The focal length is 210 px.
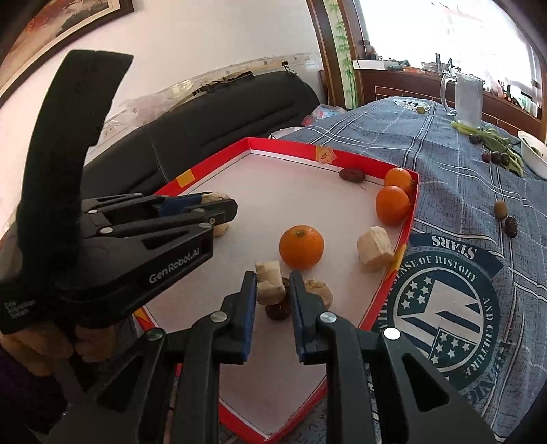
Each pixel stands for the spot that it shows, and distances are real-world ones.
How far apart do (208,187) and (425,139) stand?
37.5 centimetres

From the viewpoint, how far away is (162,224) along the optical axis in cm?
9.7

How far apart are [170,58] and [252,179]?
1.112m

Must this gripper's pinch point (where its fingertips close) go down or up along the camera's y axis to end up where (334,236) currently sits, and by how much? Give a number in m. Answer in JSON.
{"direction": "up", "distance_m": 0.027}

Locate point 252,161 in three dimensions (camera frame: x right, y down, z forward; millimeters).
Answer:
(-29, -97, 307)

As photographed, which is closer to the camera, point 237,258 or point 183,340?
point 183,340

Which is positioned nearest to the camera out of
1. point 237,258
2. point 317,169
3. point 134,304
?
point 134,304

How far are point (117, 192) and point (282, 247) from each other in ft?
2.907

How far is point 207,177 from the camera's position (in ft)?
0.941

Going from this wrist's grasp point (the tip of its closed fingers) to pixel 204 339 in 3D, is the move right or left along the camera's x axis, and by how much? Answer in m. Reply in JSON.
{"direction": "left", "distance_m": 0.024}

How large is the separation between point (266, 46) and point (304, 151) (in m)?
1.362

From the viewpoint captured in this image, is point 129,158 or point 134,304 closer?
point 134,304

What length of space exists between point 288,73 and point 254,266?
130.9 cm

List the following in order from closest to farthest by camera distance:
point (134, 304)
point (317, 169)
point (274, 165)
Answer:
point (134, 304) → point (317, 169) → point (274, 165)

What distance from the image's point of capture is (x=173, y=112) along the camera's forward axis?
0.808 metres

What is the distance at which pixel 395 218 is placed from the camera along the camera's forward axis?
0.517 feet

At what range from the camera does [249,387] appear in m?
0.097

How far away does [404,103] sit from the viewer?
1.472ft

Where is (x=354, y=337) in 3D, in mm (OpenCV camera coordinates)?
(30, 40, 63)

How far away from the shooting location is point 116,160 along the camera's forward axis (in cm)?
69.5

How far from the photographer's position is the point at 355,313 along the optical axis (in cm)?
12.1

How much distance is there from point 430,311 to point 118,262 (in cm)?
18.2

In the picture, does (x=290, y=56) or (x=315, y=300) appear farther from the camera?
(x=290, y=56)

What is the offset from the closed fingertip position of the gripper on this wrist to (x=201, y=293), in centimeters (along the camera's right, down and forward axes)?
(-5.6, 1.6, 2.4)

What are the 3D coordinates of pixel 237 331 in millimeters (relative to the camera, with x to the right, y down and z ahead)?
(-12, 40, 71)

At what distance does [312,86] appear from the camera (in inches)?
56.00

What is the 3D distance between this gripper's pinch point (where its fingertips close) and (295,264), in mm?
23
